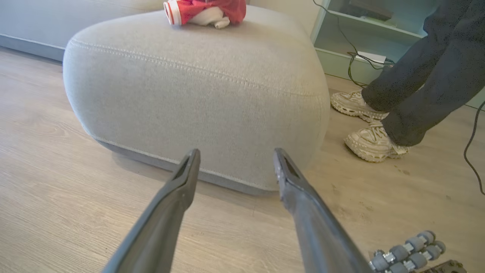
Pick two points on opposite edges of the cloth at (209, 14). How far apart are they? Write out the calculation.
Real size ≈ 17.2 cm
Endpoints: (166, 14), (245, 14)
Size in pixels = 245 − 166 = 79 px
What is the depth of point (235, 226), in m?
0.455
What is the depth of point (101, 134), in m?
0.427
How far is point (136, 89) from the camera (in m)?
0.339
